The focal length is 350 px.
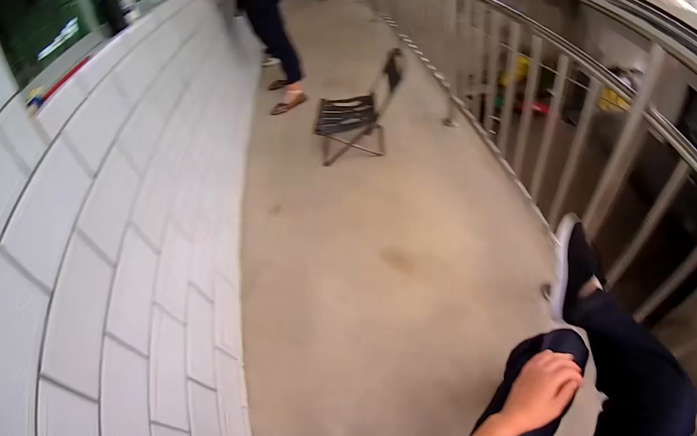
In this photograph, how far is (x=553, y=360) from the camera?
0.41 m

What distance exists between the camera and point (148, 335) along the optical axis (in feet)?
2.26

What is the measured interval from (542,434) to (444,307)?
708mm

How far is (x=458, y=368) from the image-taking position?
0.95m

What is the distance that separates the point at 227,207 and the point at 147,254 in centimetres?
54.4

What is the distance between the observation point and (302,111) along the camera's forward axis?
2.14 metres

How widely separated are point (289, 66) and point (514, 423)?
2.22 m

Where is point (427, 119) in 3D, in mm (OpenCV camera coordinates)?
(391, -527, 1764)

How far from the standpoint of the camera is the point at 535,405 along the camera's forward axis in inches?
14.11

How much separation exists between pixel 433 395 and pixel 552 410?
2.021 ft

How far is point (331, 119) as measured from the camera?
67.15 inches

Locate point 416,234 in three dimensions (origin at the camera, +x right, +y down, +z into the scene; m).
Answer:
(0.252, 0.062, 1.275)

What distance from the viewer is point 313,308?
110.4cm

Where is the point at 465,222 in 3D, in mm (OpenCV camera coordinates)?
(445, 14, 1281)

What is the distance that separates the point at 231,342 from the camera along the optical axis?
1.07 m

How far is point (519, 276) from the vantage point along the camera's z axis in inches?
43.52
